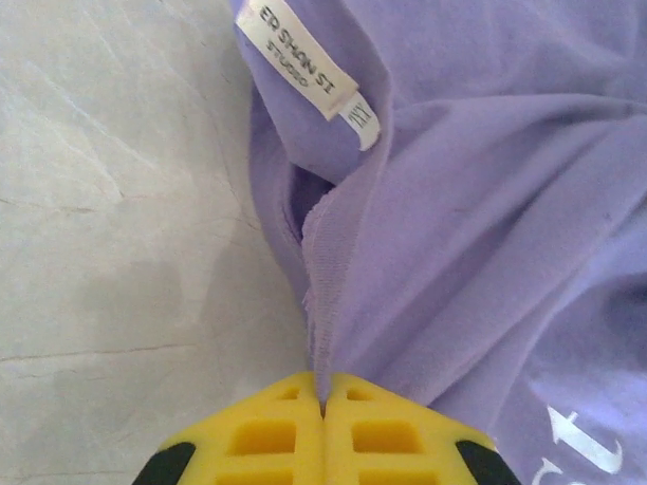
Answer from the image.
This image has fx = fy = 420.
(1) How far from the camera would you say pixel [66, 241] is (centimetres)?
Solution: Pixel [66, 241] sits about 13.8 centimetres away.
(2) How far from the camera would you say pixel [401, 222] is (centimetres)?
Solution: Pixel [401, 222] sits about 15.8 centimetres away.
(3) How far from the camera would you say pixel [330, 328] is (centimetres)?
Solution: Pixel [330, 328] sits about 9.2 centimetres away.
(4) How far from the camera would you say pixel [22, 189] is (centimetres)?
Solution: Pixel [22, 189] sits about 13.4 centimetres away.
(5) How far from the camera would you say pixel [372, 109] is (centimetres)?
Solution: Pixel [372, 109] sits about 12.9 centimetres away.
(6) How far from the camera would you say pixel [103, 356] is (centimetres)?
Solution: Pixel [103, 356] sits about 13.8 centimetres away.
